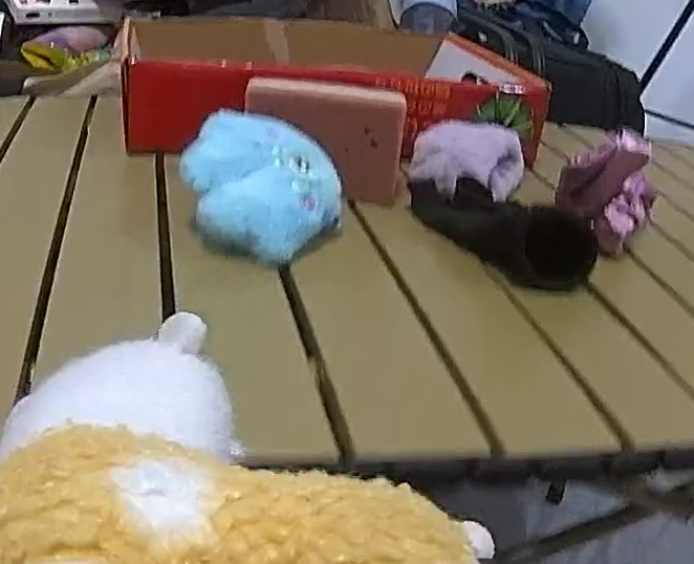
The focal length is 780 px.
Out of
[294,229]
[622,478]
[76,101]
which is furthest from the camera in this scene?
[76,101]

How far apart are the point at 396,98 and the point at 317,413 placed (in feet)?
0.848

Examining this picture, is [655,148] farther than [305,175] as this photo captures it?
Yes

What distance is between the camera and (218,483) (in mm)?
117

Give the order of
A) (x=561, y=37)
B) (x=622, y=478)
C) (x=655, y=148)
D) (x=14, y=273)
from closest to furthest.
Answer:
(x=622, y=478)
(x=14, y=273)
(x=655, y=148)
(x=561, y=37)

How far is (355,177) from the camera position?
1.655 feet

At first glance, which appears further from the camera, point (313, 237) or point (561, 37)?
point (561, 37)

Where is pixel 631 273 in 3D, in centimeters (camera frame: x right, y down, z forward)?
(18.2, -0.9, 47.6)

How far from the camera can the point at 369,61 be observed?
798mm

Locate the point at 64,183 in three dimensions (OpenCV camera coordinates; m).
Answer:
(-0.185, -0.068, 0.493)

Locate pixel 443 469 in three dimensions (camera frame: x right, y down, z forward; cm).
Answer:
(3.7, 6.8, 28.3)

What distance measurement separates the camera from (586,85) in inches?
40.51

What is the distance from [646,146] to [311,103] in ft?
0.696

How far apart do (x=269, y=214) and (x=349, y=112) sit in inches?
4.66

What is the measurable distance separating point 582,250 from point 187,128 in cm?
29.3

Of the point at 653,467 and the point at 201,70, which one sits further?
the point at 201,70

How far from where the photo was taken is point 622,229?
0.471 meters

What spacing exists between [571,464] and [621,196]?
24.1cm

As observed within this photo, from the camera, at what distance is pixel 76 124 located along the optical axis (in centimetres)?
62.6

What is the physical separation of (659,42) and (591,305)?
1262 millimetres

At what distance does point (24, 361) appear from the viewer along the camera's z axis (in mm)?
306

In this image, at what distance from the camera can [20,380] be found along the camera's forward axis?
296 millimetres

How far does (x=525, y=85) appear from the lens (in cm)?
60.9
